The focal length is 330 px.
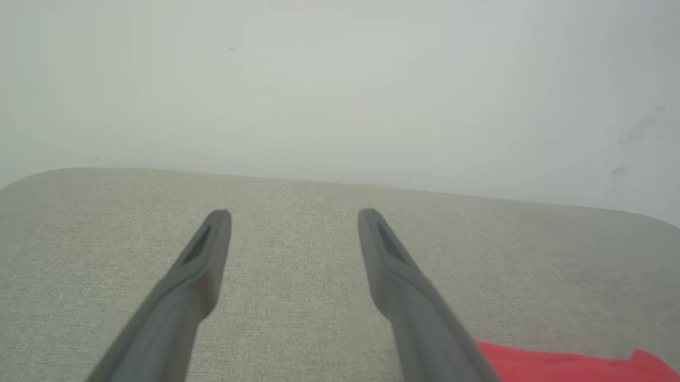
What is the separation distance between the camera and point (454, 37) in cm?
58.9

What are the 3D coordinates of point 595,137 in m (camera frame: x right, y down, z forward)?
(0.538, -0.113, 0.723)

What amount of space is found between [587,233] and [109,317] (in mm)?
583

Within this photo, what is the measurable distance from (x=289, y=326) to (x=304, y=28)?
48.6cm

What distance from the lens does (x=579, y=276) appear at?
384 millimetres

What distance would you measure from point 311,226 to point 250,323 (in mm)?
152

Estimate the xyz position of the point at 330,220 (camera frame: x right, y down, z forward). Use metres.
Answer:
(-0.011, 0.036, 0.404)

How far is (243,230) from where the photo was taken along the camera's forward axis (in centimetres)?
36.1

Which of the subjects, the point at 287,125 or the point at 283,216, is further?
the point at 287,125

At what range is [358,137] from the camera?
26.01 inches

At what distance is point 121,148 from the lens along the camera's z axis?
616 millimetres

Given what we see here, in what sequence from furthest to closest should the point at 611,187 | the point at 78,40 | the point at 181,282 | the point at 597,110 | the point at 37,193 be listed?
the point at 611,187, the point at 597,110, the point at 78,40, the point at 37,193, the point at 181,282

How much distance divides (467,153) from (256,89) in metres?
0.450

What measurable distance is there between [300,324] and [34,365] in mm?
192

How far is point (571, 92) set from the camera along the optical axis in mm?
667

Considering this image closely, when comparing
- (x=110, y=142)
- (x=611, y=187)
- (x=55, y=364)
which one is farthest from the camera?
(x=611, y=187)

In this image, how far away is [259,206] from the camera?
41.4cm

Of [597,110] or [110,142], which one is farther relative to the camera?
[597,110]

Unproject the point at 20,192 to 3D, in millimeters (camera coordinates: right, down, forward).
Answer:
(-414, 2, 371)

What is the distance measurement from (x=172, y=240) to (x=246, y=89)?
356mm

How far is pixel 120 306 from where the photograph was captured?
246mm

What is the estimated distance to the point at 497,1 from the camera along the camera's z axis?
1.873 ft

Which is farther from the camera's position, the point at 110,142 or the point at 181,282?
the point at 110,142
